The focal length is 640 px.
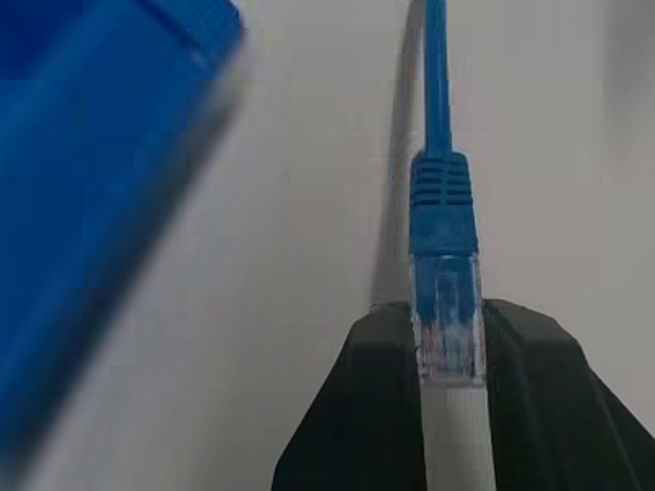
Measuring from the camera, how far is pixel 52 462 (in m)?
0.128

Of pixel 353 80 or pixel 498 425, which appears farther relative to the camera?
pixel 353 80

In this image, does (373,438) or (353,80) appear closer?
(373,438)

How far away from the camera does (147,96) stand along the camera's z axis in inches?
5.01

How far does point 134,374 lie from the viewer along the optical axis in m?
0.136

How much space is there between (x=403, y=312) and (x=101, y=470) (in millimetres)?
73

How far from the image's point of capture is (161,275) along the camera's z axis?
147 millimetres

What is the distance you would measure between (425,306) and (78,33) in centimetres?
7.9

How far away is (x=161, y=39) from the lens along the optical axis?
0.131m

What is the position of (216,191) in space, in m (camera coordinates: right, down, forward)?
(-0.026, -0.013, 0.158)

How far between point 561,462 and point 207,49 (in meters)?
0.109

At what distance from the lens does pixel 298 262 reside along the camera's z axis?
145 millimetres

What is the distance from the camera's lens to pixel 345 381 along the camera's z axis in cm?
7.3

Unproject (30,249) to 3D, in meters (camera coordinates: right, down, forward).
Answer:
(-0.048, 0.001, 0.110)

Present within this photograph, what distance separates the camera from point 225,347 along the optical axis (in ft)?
0.448

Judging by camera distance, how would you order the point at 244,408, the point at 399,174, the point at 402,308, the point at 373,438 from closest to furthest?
the point at 373,438 → the point at 402,308 → the point at 244,408 → the point at 399,174

